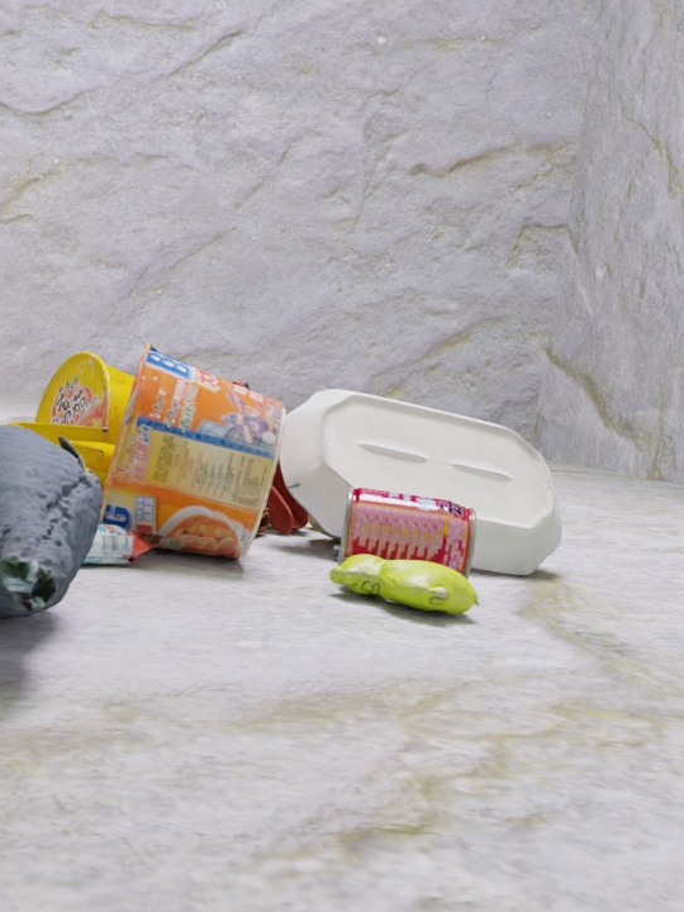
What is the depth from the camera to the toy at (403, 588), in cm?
77.2
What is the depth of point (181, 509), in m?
0.965
